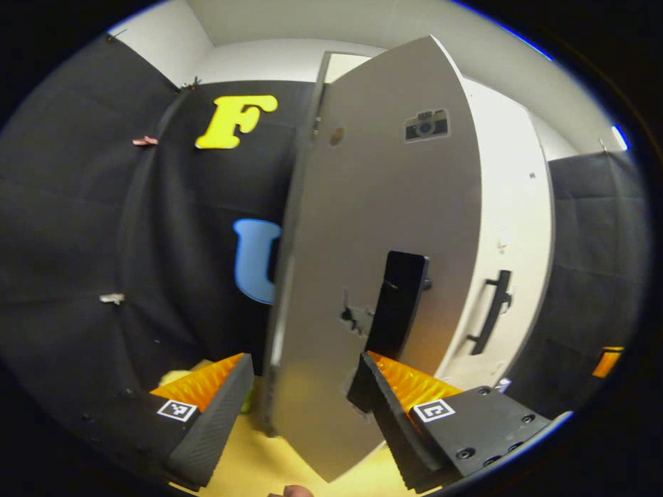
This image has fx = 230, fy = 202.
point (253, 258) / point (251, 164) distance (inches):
15.4
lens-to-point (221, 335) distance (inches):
30.2
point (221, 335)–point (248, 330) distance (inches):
4.7
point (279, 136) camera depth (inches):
29.5
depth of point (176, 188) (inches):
27.3
